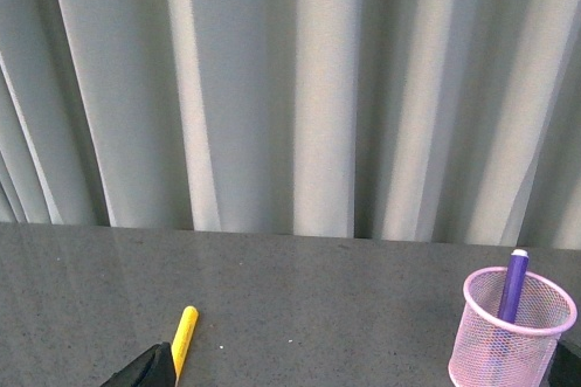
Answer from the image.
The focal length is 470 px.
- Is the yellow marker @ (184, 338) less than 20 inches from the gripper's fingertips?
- yes
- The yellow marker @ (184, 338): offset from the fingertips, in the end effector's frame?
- 5.4 inches to the left, then 8.8 inches down, then 11.1 inches forward
